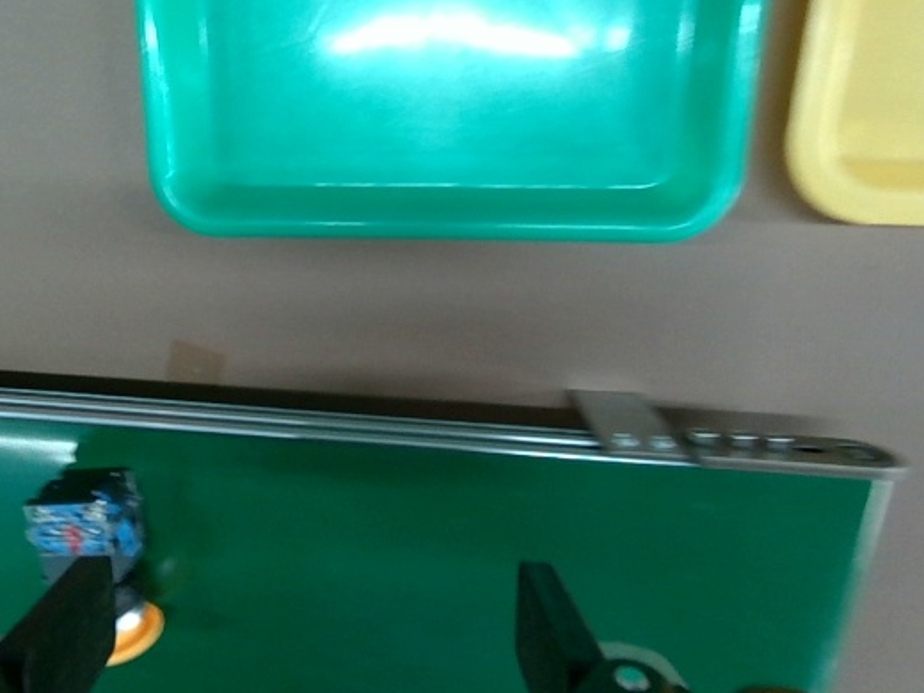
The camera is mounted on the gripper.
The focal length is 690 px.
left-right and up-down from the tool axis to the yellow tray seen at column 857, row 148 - Right: 0.224 meters and up: 0.121 meters.
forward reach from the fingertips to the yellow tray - 0.143 meters.
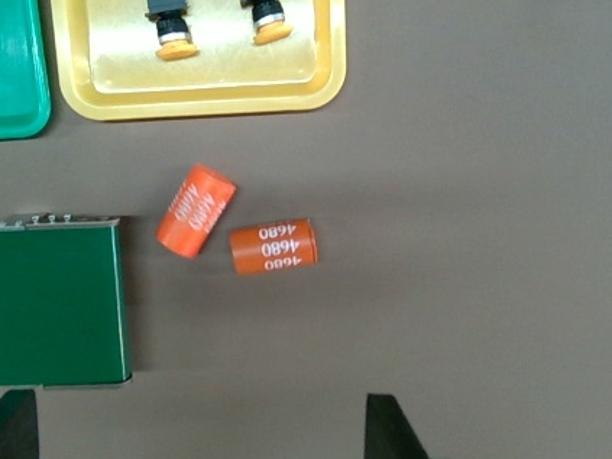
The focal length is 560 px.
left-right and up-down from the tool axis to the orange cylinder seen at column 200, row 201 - Left: 0.027 meters and up: 0.018 meters.
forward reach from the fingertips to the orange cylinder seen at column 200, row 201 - 0.373 meters.
